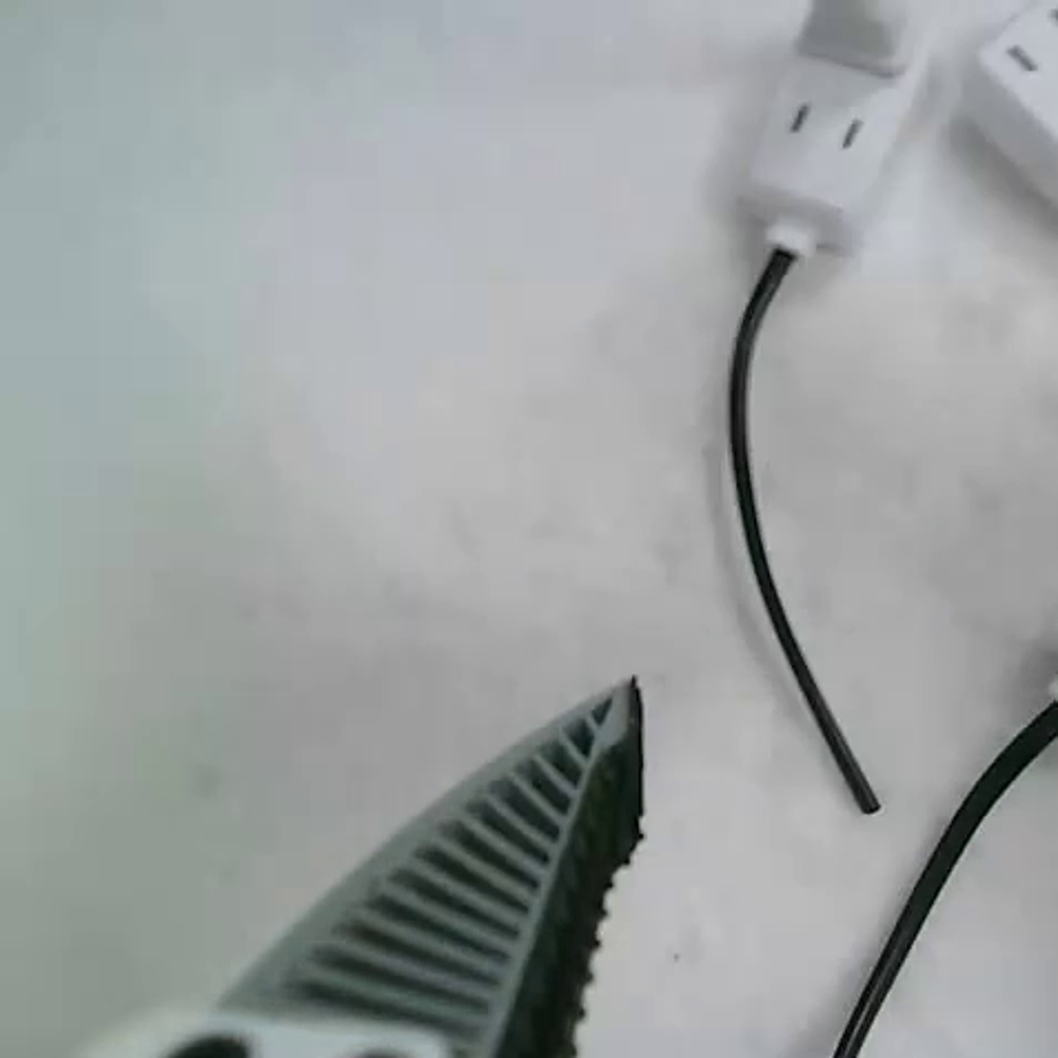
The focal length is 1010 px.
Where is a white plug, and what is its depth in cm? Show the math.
Position in the image: (841, 109)
Edges: (774, 98), (895, 148)
Size in the image = sqrt((895 - 774)**2 + (148 - 98)**2) = 131 px
Physical size ~ 2.5 cm
Distance from the camera = focal length * physical size / size in the image = 1010 * 2.5 / 131 = 19.3 cm
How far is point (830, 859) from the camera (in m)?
0.192
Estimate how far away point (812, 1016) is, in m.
0.191
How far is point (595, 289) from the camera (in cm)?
21.1
